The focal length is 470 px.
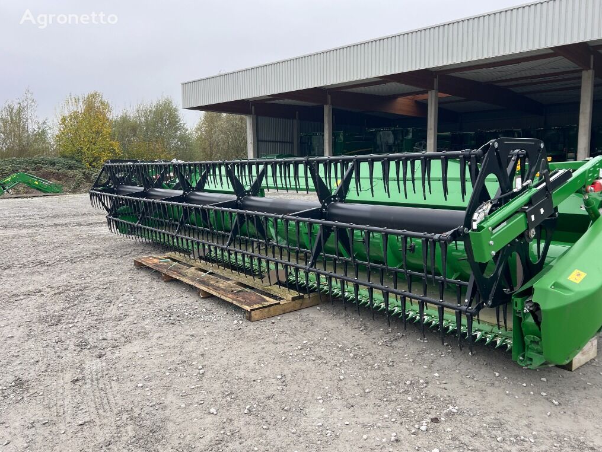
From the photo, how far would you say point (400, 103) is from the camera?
68.3ft

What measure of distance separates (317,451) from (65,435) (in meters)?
1.25

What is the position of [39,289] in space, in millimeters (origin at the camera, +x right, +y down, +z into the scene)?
(-2731, 660, 4931)

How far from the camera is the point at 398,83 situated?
630 inches

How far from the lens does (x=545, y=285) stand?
236cm

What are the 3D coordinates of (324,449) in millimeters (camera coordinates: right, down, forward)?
(110, 1033, 2162)

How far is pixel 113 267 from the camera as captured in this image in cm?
584

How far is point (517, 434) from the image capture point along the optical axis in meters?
2.22

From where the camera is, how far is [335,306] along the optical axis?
409cm

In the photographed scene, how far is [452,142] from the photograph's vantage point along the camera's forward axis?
1901 centimetres

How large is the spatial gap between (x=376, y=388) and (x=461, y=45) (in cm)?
1087

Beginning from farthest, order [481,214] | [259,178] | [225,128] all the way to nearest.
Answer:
[225,128] > [259,178] > [481,214]

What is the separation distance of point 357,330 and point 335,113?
22.1m

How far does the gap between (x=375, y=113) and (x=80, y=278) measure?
22.1 metres

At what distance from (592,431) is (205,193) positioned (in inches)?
188

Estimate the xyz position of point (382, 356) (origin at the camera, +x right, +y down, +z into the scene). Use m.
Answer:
(0.54, 0.86, 3.10)

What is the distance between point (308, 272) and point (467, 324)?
135 centimetres

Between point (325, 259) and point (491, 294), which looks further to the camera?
point (325, 259)

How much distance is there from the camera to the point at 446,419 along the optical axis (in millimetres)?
2359

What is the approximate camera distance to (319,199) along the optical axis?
423 cm

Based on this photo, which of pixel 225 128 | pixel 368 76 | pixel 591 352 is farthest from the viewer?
pixel 225 128

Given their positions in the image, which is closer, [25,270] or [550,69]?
[25,270]

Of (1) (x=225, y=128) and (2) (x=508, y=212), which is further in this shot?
(1) (x=225, y=128)
